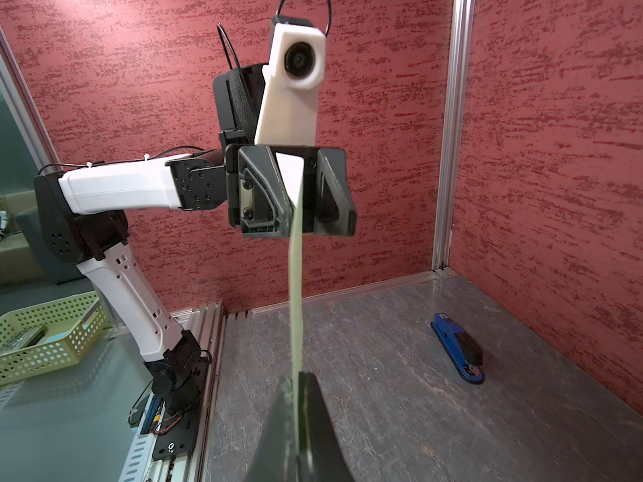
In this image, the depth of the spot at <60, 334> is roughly 72.2 centimeters.
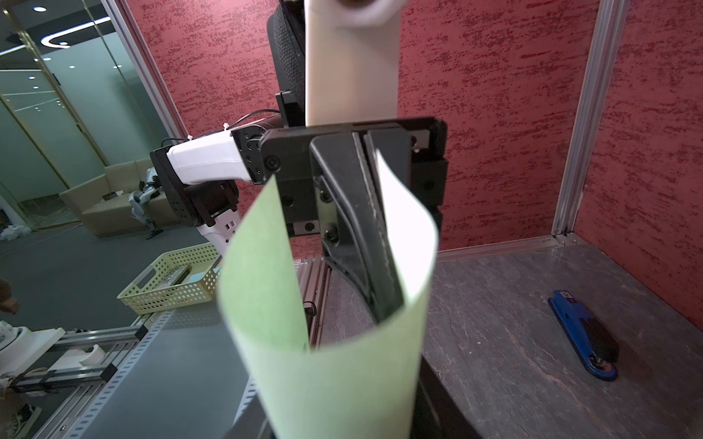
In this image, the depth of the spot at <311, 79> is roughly 12.9 centimeters.
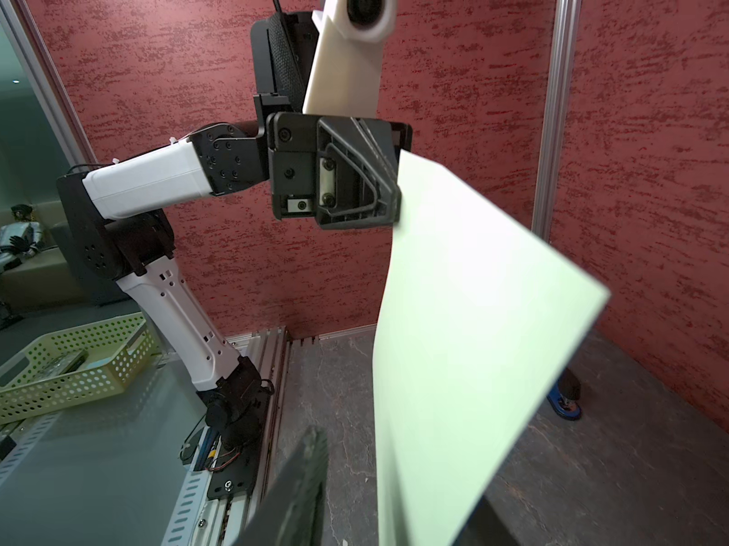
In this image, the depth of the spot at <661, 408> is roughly 50.9 centimeters.
